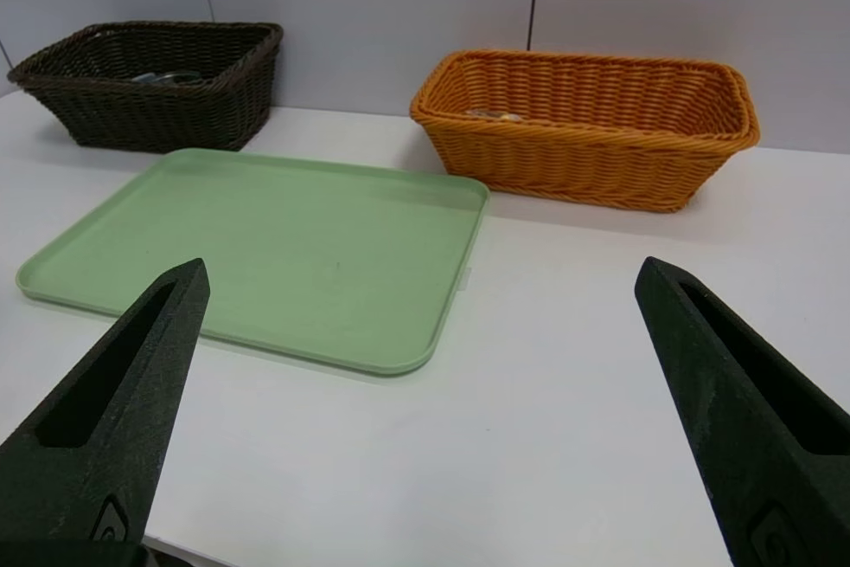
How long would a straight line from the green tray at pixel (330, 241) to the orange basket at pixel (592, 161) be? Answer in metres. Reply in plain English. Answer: The actual distance between the green tray at pixel (330, 241) and the orange basket at pixel (592, 161) is close to 0.243 metres.
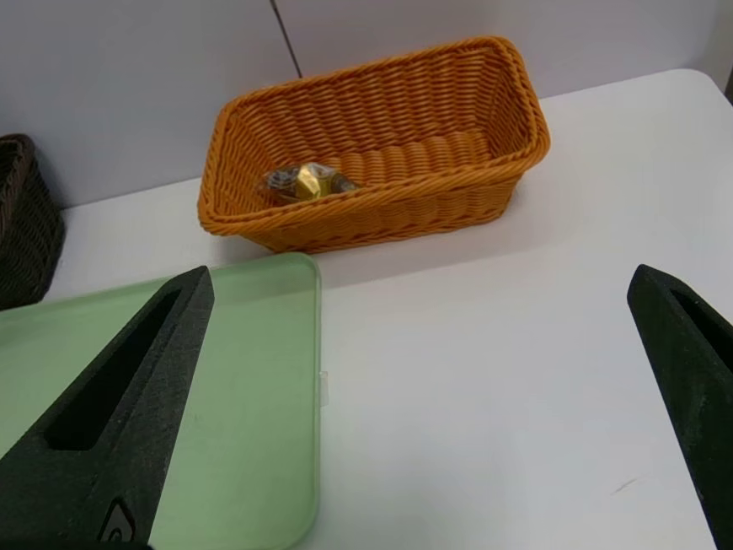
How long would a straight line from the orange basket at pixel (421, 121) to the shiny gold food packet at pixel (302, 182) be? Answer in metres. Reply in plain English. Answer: The actual distance between the orange basket at pixel (421, 121) and the shiny gold food packet at pixel (302, 182) is close to 0.143 metres.
